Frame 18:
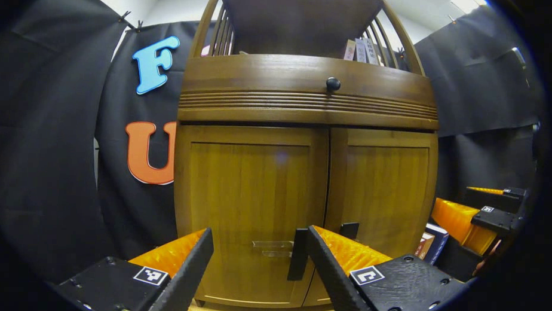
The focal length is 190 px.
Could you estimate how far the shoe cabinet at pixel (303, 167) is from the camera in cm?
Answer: 31.9
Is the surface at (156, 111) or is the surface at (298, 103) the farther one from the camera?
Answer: surface at (156, 111)
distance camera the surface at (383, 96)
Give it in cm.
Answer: 32.1
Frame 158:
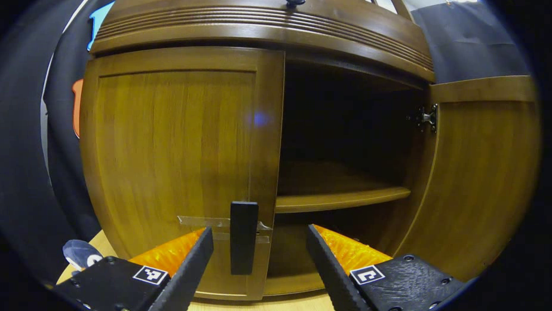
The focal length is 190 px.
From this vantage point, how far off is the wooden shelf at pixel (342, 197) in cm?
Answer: 25.7
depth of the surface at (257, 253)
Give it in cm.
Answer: 25.7
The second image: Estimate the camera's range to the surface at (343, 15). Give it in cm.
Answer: 19.0
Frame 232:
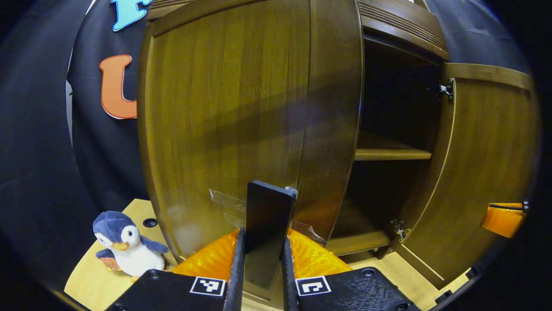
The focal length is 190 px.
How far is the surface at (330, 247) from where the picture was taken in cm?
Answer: 39.9
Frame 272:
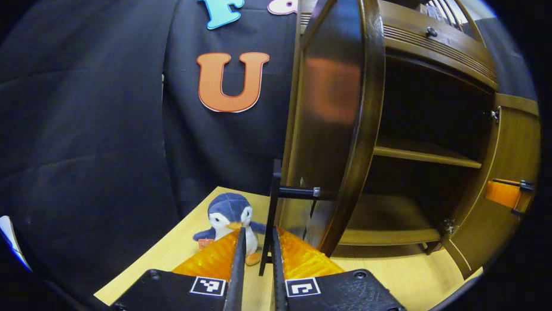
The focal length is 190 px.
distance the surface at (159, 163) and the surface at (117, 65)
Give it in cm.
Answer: 48.3
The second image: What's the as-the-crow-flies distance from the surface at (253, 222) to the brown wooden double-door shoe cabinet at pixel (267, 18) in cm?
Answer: 27.6
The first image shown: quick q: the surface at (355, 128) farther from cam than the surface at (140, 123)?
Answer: No
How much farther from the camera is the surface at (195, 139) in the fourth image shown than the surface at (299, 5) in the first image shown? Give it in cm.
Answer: 28.5
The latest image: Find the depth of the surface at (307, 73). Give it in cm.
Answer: 26.1
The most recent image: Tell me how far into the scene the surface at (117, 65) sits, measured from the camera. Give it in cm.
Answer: 40.6
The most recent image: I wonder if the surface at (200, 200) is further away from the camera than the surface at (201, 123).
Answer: Yes
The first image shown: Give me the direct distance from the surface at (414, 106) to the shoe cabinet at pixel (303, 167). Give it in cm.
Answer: 29.2
